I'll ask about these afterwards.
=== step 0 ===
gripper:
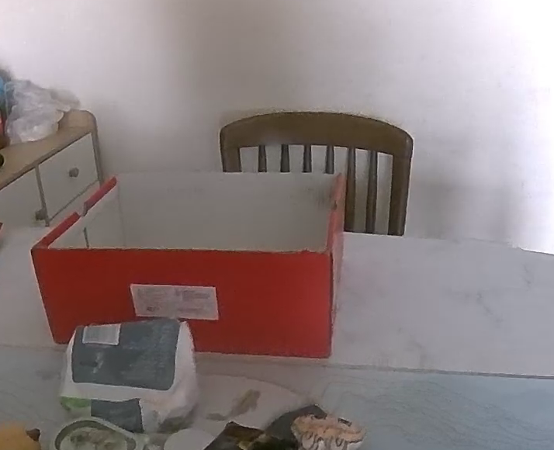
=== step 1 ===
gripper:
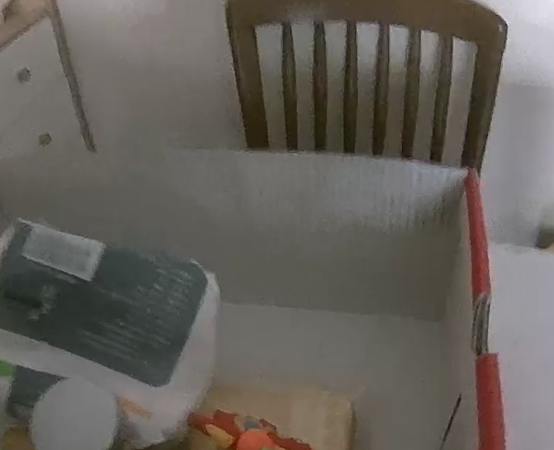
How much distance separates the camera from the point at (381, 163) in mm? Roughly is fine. 279 millimeters.
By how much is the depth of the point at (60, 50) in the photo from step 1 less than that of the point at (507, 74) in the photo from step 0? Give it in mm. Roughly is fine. 220 millimeters.
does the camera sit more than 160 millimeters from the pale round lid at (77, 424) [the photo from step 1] Yes.
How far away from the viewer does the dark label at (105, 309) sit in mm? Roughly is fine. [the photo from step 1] 233 millimeters.
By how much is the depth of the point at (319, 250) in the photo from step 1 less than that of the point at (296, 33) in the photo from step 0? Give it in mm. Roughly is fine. 998 millimeters.
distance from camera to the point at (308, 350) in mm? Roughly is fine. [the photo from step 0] 516 millimeters.
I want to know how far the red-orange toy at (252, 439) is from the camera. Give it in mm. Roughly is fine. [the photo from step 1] 220 millimeters.
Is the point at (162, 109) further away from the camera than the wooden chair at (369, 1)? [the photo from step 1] Yes.
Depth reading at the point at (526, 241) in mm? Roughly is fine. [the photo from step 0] 1417 millimeters.
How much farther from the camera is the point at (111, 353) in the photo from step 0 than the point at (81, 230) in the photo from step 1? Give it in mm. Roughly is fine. 112 millimeters.
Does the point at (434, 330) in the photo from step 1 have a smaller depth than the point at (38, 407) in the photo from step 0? Yes.
